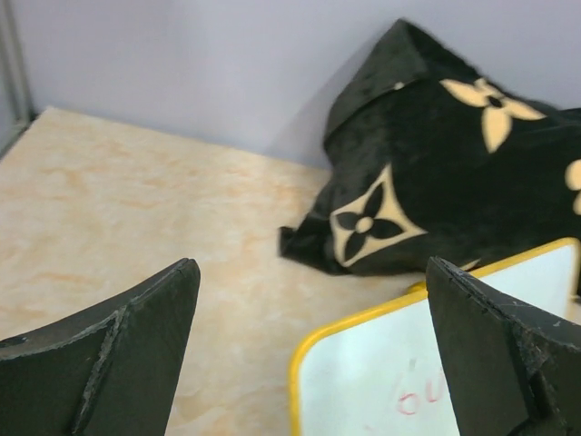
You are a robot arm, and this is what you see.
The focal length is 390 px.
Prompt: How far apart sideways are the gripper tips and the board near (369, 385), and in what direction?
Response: right by 39 mm

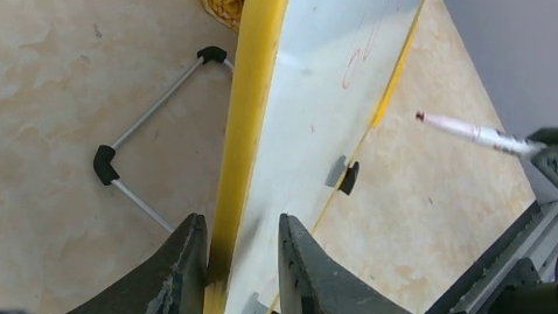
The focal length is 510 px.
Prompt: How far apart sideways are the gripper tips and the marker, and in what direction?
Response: right by 137 mm

